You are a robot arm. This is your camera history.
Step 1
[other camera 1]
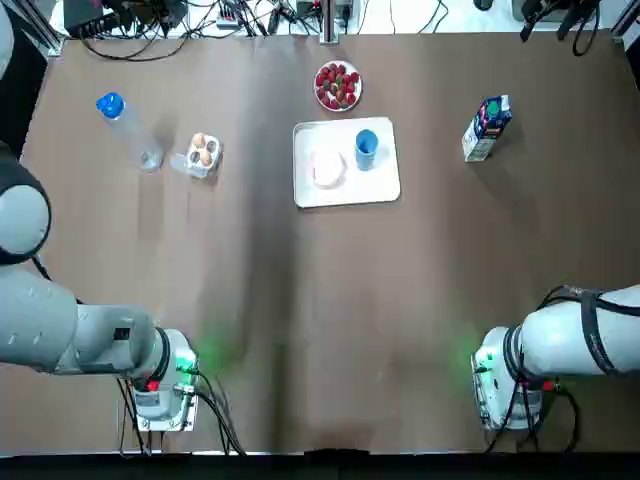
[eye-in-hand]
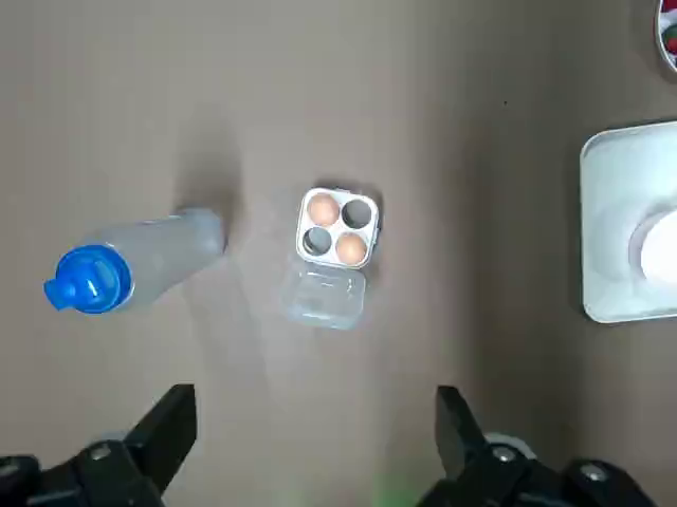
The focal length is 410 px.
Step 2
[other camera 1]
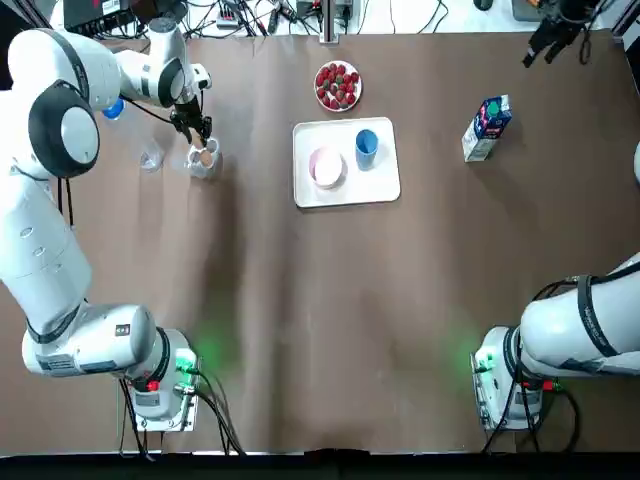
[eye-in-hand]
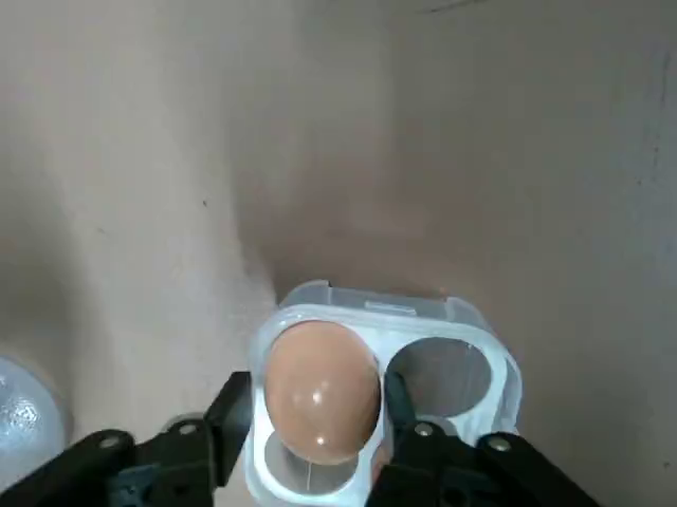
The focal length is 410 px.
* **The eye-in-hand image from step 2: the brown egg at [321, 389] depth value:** 13.4 centimeters
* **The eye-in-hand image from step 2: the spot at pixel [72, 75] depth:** 16.8 centimeters
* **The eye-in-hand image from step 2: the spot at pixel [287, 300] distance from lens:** 16.8 centimeters
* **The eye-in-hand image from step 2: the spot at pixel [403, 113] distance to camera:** 16.1 centimeters
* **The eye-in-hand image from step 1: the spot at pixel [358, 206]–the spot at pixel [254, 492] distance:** 51.1 centimeters
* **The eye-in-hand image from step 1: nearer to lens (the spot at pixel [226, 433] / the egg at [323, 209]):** the egg at [323, 209]
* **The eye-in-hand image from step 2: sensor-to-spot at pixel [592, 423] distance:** 19.3 centimeters
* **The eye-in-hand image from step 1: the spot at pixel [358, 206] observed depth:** 56.6 centimeters
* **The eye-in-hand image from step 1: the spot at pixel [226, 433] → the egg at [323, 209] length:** 40.7 centimeters
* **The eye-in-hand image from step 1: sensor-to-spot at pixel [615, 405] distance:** 61.5 centimeters
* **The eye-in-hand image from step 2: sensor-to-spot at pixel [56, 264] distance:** 19.4 centimeters
